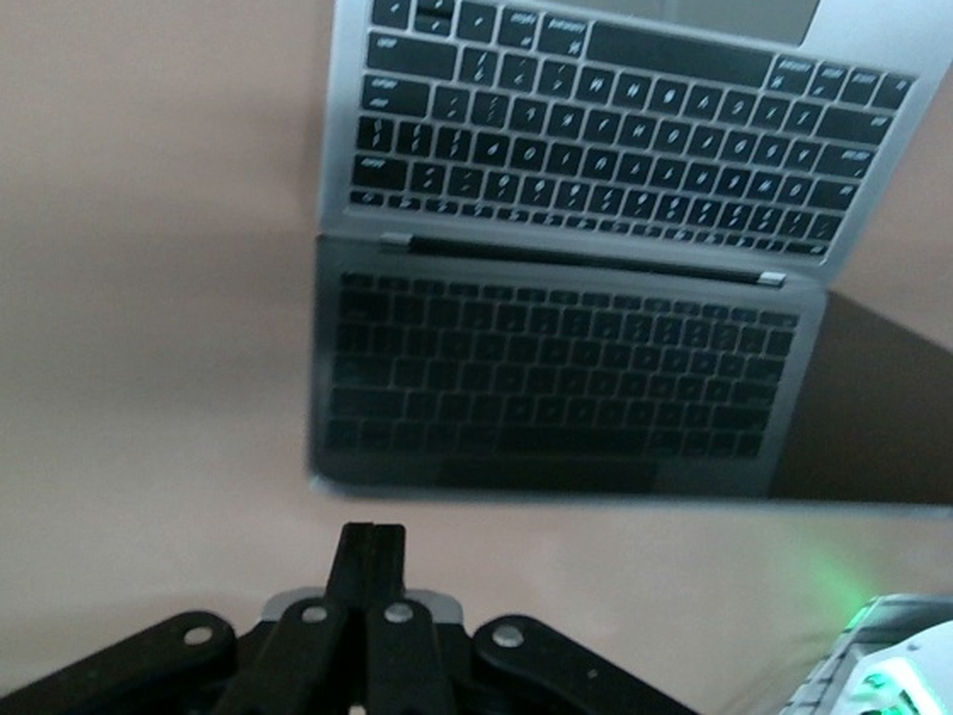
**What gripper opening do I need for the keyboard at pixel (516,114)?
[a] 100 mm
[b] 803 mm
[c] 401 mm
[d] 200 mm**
a

